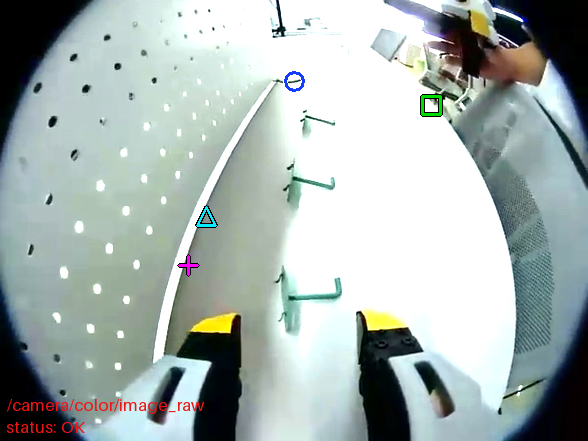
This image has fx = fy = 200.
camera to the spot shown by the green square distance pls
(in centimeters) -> 28.1 centimeters
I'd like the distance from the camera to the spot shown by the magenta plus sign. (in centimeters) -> 14.5 centimeters
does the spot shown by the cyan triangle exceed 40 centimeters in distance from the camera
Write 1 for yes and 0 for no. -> 0
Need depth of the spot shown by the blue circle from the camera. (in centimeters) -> 33.3 centimeters
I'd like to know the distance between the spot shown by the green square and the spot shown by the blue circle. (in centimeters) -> 30.1 centimeters
